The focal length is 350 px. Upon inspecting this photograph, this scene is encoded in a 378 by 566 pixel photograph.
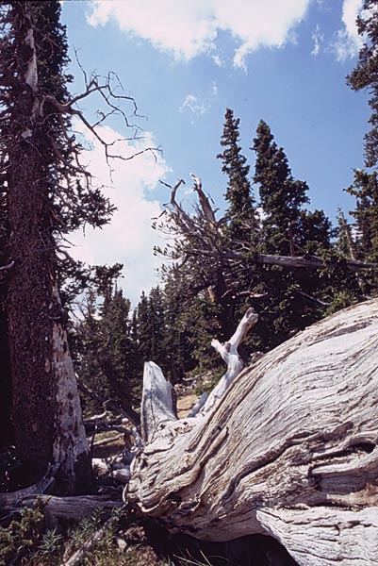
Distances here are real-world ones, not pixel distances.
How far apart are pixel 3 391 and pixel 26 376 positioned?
38.9 inches

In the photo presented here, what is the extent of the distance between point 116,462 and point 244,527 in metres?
3.80

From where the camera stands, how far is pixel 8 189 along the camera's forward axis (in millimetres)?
6711

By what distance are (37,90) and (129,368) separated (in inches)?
532

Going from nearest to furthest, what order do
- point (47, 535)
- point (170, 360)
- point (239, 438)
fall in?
1. point (239, 438)
2. point (47, 535)
3. point (170, 360)

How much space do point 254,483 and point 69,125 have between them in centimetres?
802

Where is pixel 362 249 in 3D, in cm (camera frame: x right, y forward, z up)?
(1319, 2639, 255)

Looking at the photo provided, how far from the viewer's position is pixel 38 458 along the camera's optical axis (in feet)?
17.9

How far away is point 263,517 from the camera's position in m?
3.00

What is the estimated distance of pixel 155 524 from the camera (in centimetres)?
448

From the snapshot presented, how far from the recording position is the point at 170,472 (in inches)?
157

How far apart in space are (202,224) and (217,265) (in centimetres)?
169

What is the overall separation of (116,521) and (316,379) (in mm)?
3393

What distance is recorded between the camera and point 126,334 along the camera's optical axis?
20906 mm

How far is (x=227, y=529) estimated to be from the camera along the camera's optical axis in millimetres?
3520

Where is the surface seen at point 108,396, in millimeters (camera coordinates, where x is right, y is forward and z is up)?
(-3287, 14234, -4660)

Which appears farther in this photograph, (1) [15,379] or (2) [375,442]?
(1) [15,379]

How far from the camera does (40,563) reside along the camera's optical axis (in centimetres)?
374

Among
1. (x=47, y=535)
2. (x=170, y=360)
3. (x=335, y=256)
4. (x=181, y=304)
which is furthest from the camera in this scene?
(x=170, y=360)

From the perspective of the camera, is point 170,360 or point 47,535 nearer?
point 47,535

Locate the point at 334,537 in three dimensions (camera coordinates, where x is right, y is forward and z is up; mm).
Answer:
(1003, 2396, -1755)

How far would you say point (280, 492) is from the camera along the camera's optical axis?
2.83 metres
